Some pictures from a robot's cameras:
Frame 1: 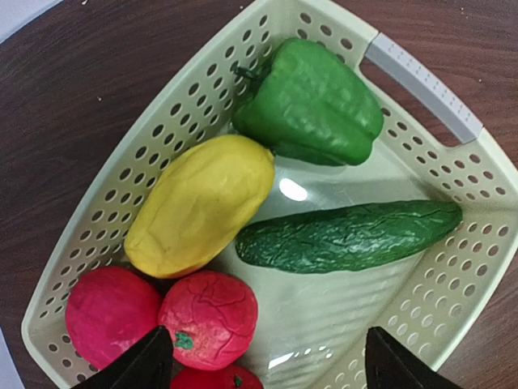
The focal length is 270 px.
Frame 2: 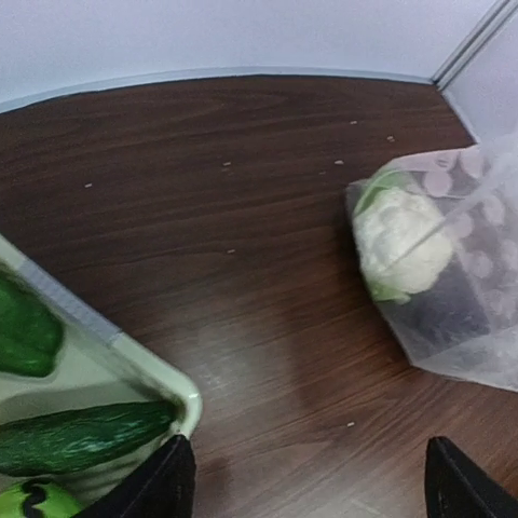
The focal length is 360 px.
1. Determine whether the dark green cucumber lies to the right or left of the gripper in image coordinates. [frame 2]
left
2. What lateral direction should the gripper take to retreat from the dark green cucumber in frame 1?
left
